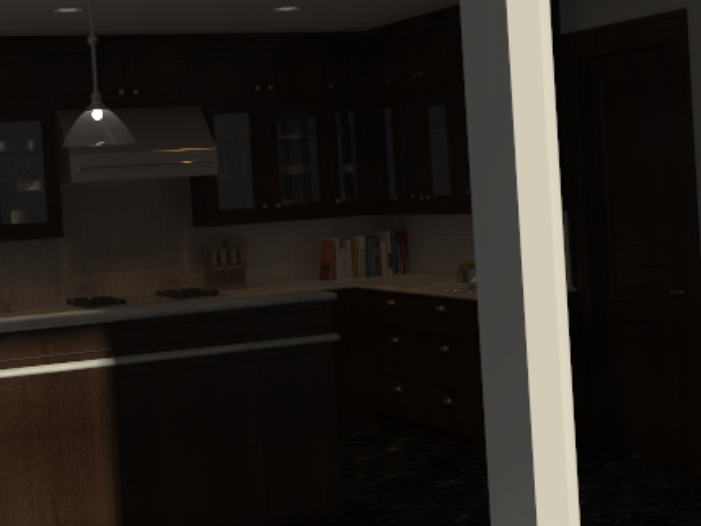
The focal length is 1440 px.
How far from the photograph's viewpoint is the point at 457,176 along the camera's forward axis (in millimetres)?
8694

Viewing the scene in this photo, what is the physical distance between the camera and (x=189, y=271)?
9605 mm

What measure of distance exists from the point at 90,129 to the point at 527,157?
4.04m

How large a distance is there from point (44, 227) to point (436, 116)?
2512mm

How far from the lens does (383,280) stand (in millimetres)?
9489

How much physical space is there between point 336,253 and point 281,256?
382mm

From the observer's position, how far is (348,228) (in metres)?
10.1

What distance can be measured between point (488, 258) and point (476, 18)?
0.41 metres

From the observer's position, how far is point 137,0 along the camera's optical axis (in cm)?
750

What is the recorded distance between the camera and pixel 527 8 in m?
2.36

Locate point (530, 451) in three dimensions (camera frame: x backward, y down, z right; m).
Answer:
(-2.40, 0.31, 0.30)

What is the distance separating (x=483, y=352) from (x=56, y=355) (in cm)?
372

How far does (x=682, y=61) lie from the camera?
7052 mm

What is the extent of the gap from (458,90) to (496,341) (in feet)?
20.5

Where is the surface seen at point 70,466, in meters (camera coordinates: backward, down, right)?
(-5.98, 0.84, -1.15)

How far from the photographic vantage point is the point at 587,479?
7313mm

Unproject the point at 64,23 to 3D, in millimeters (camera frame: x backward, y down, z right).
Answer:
(-8302, -1388, -1653)

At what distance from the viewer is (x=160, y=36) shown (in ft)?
30.1
